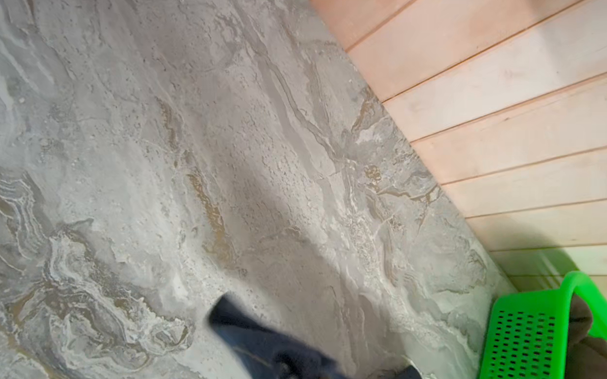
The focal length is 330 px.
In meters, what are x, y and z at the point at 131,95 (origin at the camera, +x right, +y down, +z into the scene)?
(-0.116, -0.059, 0.224)

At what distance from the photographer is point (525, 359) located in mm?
367

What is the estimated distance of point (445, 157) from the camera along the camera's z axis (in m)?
0.416

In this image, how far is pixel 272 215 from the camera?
0.893 ft

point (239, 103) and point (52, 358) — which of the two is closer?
point (52, 358)

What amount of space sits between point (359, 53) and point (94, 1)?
249 millimetres

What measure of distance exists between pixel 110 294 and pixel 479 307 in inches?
16.88

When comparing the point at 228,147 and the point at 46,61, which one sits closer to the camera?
the point at 46,61

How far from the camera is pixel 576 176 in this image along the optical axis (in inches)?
13.92

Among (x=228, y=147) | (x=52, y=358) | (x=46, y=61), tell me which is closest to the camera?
(x=52, y=358)

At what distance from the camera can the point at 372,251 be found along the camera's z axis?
1.090 ft

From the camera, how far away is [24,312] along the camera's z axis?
176mm

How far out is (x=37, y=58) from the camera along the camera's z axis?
0.198 m

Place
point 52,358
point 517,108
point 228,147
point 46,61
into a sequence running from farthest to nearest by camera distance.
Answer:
point 517,108
point 228,147
point 46,61
point 52,358

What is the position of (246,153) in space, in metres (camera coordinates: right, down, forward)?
(-0.047, -0.027, 0.267)

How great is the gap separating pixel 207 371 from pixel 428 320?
255 mm

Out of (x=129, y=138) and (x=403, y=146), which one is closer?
(x=129, y=138)

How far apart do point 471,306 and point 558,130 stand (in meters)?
0.219

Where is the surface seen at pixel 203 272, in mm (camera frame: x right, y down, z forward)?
(-72, 57, 234)

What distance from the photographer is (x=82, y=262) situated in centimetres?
19.4

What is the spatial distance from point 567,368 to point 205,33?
47.1 centimetres

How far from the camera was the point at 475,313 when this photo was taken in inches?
16.67

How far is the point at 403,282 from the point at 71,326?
29.5 cm
